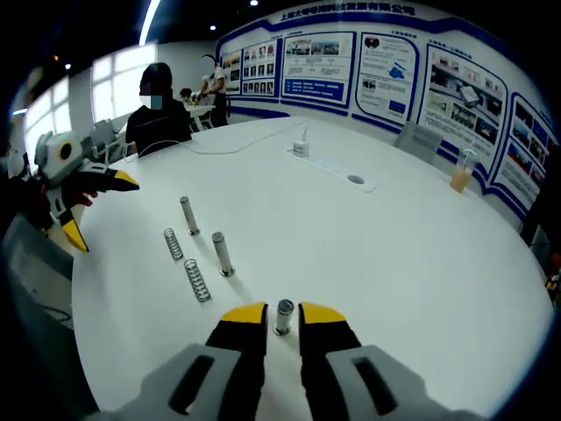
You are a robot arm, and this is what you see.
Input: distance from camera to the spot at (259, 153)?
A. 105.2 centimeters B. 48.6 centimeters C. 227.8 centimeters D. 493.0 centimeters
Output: B
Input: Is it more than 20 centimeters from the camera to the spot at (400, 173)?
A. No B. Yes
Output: B
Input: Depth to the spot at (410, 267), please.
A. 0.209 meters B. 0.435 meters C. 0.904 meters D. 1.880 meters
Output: A
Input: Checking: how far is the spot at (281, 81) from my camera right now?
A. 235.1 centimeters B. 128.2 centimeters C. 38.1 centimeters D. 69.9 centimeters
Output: A
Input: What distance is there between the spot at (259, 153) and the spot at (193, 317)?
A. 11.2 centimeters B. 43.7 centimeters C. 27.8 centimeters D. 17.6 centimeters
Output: B
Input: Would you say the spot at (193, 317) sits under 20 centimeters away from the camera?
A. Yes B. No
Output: A
